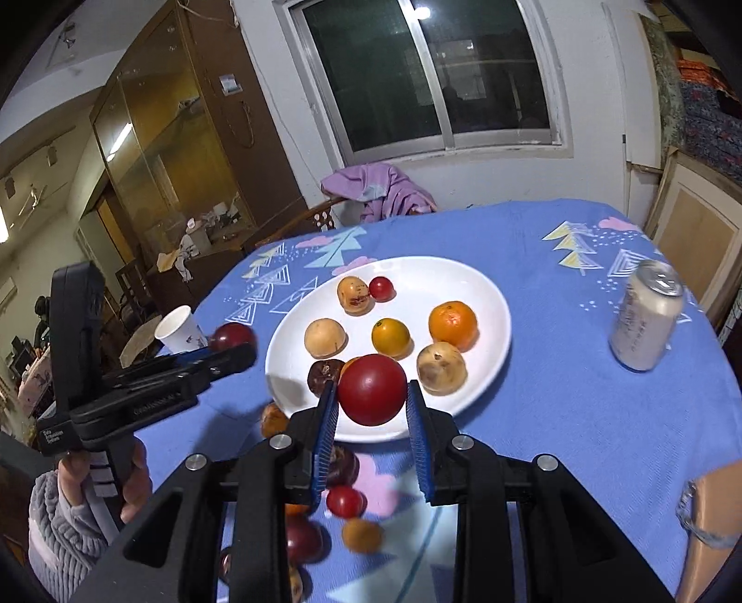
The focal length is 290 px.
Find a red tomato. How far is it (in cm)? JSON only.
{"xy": [372, 390], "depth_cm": 11.8}
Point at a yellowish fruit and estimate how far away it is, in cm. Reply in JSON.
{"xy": [390, 336], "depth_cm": 26.9}
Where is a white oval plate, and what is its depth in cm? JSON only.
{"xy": [426, 283], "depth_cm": 35.6}
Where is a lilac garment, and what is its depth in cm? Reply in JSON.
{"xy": [385, 189], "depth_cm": 99.9}
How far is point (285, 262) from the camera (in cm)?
57.0
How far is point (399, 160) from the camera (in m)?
1.24
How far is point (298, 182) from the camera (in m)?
1.39
